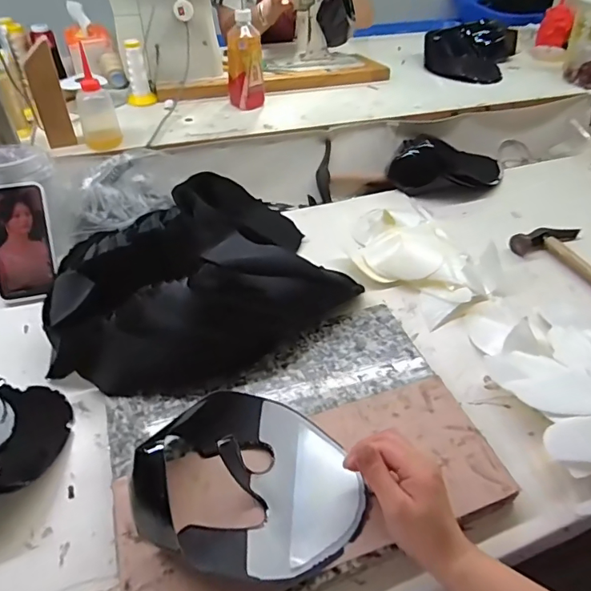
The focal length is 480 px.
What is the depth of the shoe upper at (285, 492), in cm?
45.2
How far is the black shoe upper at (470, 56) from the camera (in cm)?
123.2
